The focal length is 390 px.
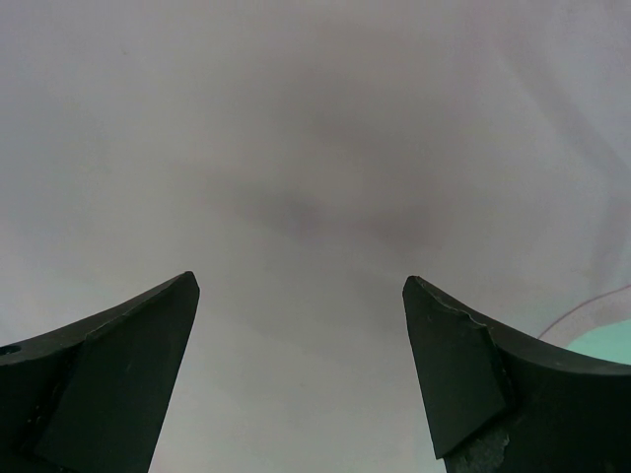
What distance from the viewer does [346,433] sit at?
249mm

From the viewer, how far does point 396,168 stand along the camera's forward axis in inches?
7.92

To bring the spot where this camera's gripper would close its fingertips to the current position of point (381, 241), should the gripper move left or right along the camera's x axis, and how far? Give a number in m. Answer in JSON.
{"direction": "right", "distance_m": 0.042}

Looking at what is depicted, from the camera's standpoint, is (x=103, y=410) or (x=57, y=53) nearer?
(x=103, y=410)

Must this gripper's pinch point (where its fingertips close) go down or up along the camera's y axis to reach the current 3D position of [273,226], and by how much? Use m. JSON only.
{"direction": "up", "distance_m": 0.026}

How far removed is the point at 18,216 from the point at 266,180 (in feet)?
0.603

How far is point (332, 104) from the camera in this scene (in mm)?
200

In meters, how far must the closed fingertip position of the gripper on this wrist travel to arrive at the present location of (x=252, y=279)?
0.092

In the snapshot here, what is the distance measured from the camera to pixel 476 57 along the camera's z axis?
0.593 ft

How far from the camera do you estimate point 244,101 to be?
0.688 feet

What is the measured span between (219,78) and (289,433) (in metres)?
0.226

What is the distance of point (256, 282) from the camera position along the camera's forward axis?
0.235m

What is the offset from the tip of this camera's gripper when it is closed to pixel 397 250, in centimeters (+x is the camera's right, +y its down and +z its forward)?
(5.1, -1.2, 6.2)

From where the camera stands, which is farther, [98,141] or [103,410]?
[98,141]

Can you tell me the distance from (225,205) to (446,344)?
0.158 metres

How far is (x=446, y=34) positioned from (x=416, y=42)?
0.045ft

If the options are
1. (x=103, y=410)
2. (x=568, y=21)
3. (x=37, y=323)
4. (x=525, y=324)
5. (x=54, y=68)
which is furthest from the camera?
(x=37, y=323)

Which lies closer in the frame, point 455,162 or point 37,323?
point 455,162

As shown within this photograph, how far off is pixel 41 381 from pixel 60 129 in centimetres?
22.7

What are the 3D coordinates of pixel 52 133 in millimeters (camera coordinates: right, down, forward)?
(-166, -69, 241)

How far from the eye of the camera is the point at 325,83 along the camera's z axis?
0.198 metres

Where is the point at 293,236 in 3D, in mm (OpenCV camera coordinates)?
(-13, -3, 223)

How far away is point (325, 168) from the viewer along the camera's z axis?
0.686ft

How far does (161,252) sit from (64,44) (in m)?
0.134

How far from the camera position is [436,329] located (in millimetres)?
115

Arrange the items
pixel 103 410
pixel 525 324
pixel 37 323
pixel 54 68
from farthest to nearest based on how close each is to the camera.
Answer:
pixel 37 323 > pixel 54 68 > pixel 525 324 > pixel 103 410

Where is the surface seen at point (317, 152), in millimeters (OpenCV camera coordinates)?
(1, -48, 208)
